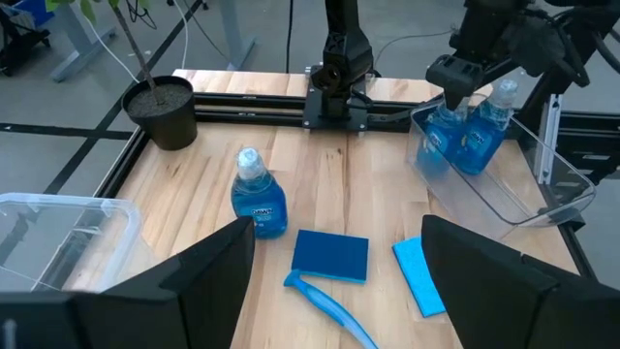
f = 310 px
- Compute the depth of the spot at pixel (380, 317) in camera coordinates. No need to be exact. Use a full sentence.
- The spot at pixel (380, 317) is at a depth of 404 mm.
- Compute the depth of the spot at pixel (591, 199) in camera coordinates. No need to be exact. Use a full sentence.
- The spot at pixel (591, 199) is at a depth of 403 mm.
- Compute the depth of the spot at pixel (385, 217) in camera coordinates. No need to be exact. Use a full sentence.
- The spot at pixel (385, 217) is at a depth of 500 mm.
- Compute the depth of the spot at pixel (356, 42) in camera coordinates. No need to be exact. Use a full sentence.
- The spot at pixel (356, 42) is at a depth of 506 mm.
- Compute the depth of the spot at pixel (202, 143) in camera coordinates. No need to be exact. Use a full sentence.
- The spot at pixel (202, 143) is at a depth of 607 mm.
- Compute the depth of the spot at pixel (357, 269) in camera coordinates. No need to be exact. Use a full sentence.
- The spot at pixel (357, 269) is at a depth of 434 mm.
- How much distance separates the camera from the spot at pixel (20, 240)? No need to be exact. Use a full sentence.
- From the viewpoint of this photo, the spot at pixel (20, 240) is 373 mm away.
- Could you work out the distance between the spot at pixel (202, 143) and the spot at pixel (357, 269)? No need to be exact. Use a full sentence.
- The 3D distance between the spot at pixel (202, 143) and the spot at pixel (357, 269) comes to 378 mm.
